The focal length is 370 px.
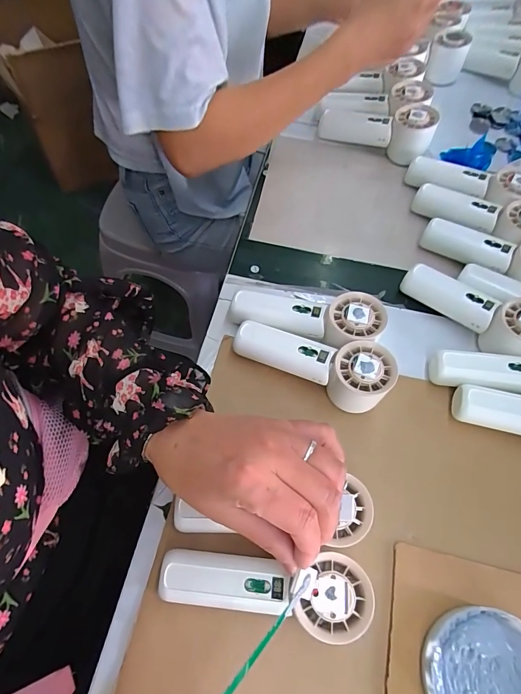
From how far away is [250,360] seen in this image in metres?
0.39

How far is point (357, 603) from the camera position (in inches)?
9.89

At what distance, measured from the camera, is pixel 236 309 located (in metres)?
0.40

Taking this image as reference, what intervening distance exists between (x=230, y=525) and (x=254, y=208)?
0.42 meters

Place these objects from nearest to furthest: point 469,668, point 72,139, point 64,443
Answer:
point 469,668 → point 64,443 → point 72,139

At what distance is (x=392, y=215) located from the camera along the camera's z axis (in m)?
0.54

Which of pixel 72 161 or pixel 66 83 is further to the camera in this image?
pixel 72 161

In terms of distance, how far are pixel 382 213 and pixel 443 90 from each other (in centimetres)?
35.3

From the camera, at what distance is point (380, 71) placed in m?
0.61

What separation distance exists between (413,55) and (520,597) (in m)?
0.71

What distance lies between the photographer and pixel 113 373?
28.6 centimetres

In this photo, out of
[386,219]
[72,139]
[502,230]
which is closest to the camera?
[502,230]

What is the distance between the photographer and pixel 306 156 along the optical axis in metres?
0.58

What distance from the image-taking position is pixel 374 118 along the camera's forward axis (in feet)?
1.90

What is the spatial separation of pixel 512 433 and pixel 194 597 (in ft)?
1.09

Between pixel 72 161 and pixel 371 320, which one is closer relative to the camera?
pixel 371 320

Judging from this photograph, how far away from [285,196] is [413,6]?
8.64 inches

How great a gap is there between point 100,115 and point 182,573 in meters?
0.65

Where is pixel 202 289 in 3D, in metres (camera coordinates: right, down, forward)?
(-0.147, -0.135, 0.940)

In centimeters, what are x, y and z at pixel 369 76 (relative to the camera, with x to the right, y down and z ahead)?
(16.5, -40.7, 63.3)

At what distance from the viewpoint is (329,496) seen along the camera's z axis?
22.3cm

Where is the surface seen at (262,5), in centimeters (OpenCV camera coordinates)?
(0.0, -44.1, 54.5)

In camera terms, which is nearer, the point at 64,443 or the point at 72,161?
the point at 64,443
